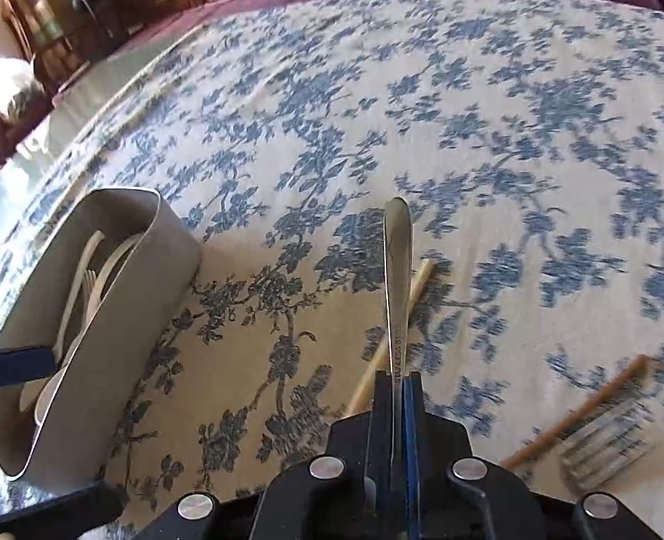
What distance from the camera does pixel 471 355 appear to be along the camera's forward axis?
0.188 meters

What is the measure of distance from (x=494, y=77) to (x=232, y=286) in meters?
0.272

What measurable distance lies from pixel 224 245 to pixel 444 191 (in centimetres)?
15.2

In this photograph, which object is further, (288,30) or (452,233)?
(288,30)

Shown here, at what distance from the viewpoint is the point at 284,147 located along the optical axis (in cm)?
33.2

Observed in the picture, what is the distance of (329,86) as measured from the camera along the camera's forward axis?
0.376 meters

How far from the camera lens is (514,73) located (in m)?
0.311

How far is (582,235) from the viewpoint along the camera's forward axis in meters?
0.204

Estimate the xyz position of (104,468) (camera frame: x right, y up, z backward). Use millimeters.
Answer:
(-149, -120, -215)

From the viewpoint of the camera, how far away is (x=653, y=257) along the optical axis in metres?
0.181

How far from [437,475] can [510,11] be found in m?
0.504

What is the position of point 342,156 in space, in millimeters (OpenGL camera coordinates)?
(7, 84, -303)

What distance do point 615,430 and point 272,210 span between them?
248 mm

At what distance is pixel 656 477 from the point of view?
123mm

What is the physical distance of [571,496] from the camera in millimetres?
134

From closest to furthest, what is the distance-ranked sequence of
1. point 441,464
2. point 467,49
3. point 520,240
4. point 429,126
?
1. point 441,464
2. point 520,240
3. point 429,126
4. point 467,49

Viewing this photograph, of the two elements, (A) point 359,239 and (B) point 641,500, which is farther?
(A) point 359,239

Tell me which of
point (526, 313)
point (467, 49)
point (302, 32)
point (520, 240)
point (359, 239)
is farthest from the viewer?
point (302, 32)

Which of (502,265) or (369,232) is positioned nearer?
(502,265)

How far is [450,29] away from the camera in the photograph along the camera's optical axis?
1.286ft

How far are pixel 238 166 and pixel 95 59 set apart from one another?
165.4cm

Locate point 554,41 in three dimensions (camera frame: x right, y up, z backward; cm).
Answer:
(21.2, 23.4, -33.1)

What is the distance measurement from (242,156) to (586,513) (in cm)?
34.4
